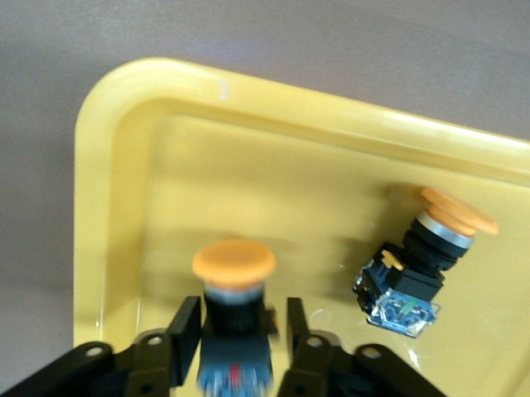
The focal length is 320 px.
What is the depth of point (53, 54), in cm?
14.3
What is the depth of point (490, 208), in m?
0.186
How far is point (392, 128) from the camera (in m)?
0.138
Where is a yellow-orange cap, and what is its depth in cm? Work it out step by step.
Location: (234, 262)
Edges: (192, 264), (276, 264)
Apparent span = 276 − 192 = 84 px
True span ≈ 4.1 cm
Depth = focal length × true span / apparent span = 320 × 4.1 / 84 = 15.6 cm
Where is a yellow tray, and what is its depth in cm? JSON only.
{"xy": [107, 115], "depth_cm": 12.4}
